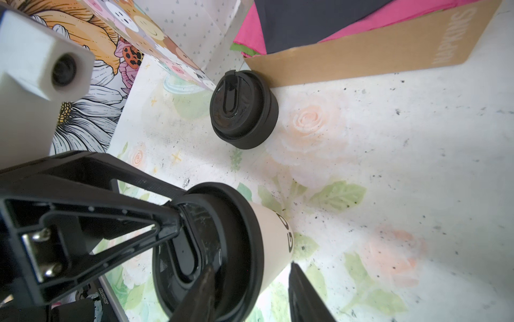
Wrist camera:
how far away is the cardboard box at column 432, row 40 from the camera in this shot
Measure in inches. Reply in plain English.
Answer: About 5.7 inches from the camera.
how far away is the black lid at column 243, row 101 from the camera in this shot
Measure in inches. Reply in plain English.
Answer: About 8.4 inches from the camera.
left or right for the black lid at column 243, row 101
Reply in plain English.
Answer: Left, judging by the image.
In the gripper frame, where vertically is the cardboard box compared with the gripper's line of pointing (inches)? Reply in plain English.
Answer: Looks like 4.3 inches up.
